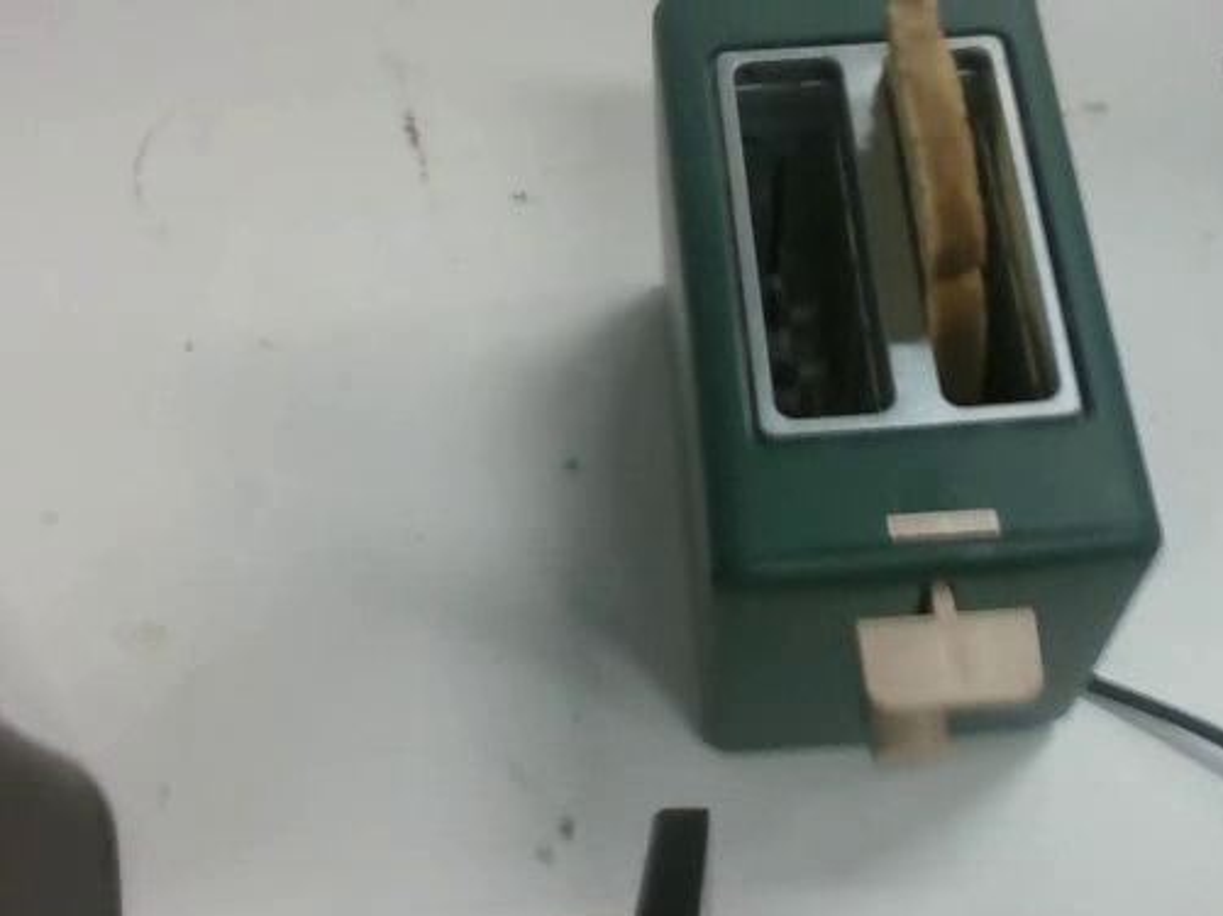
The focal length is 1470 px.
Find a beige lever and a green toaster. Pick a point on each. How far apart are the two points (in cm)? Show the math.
Beige lever: at (948, 672), depth: about 41.2 cm
Green toaster: at (901, 465), depth: about 42.2 cm
Offset across the image: about 6.0 cm
Depth offset = 42.2 - 41.2 = 1.0 cm
Straight-line distance = sqrt(offset across the image^2 + depth offset^2) = sqrt(6.0^2 + 1.0^2) = 6.1 cm
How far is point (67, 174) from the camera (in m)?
0.649
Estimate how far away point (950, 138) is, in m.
0.413
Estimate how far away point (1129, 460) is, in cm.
42.4
